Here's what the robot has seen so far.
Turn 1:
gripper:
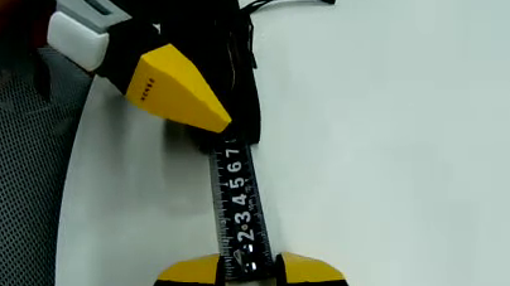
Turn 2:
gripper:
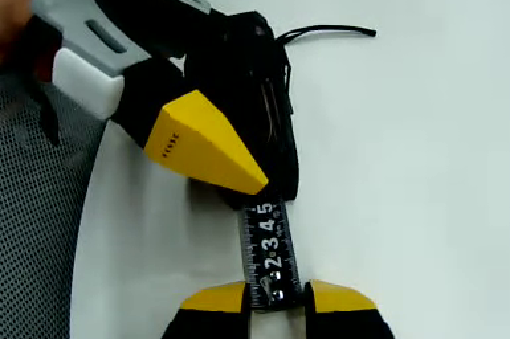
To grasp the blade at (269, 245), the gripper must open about 2.4 centimeters.
